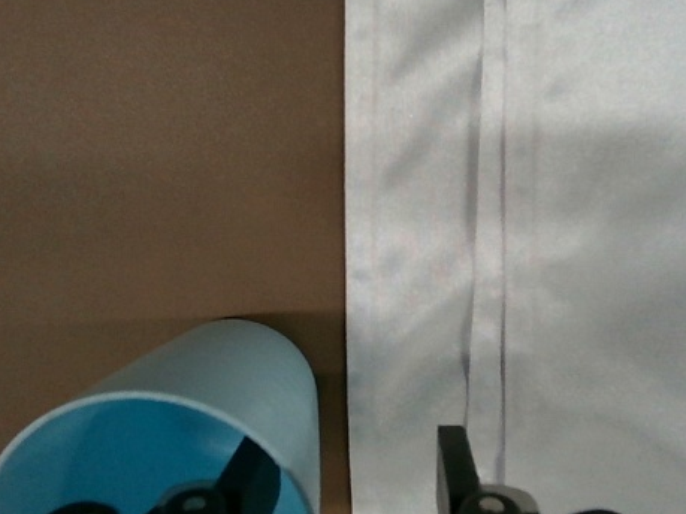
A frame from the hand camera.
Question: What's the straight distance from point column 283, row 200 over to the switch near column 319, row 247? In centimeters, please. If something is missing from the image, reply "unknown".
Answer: unknown

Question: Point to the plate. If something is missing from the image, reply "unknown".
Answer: unknown

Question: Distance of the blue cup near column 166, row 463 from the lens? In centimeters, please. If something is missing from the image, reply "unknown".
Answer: 20.5 centimetres

